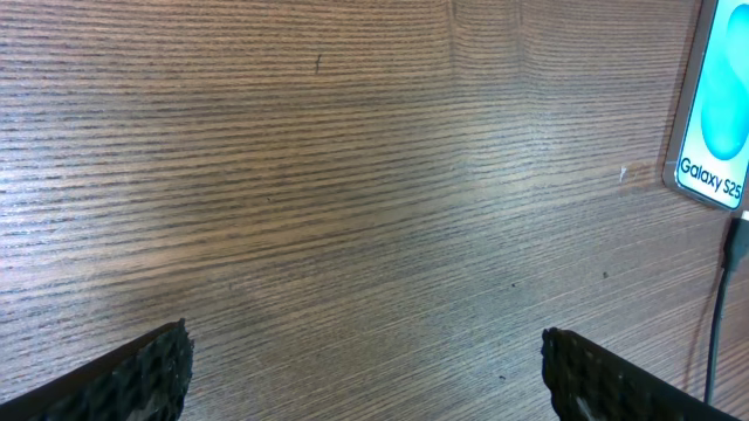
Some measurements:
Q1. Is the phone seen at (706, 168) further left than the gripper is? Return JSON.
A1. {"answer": false}

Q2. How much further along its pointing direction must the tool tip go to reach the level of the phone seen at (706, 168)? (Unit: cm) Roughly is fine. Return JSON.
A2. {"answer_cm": 14}

